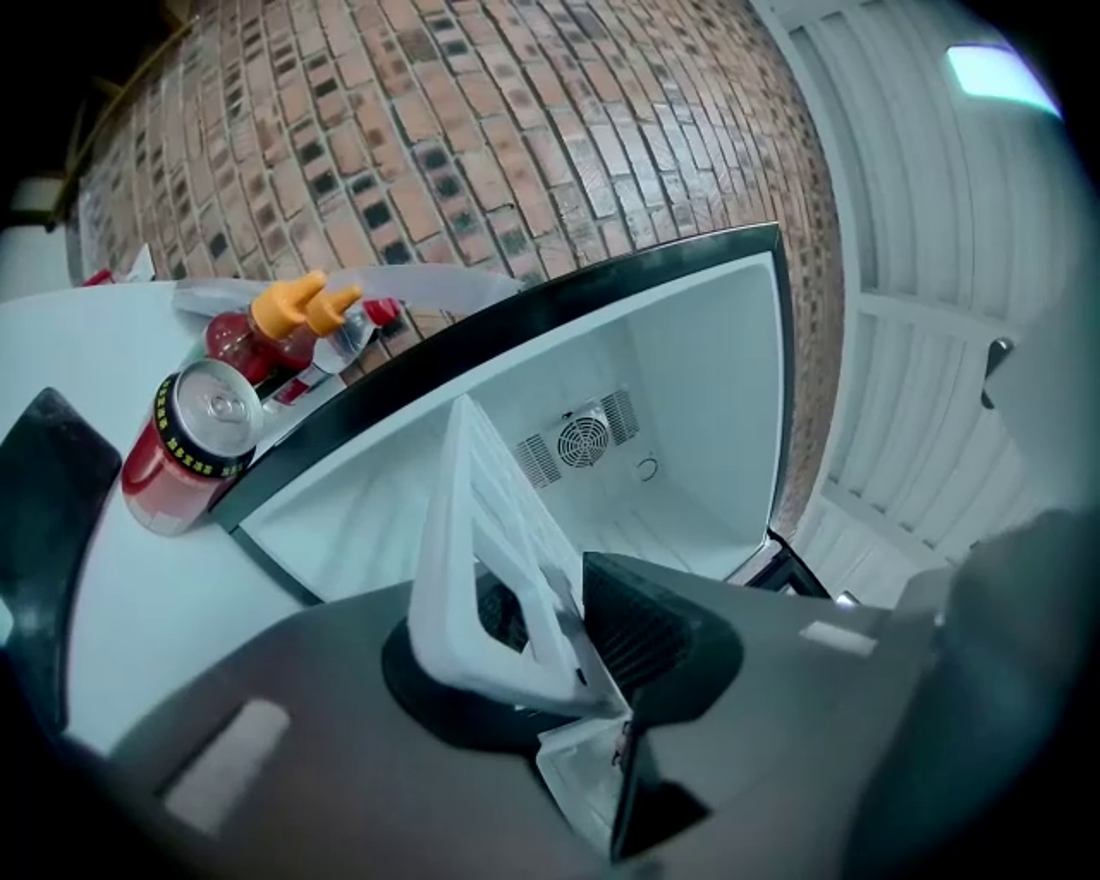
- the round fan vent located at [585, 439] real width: 8 cm
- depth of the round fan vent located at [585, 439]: 38 cm
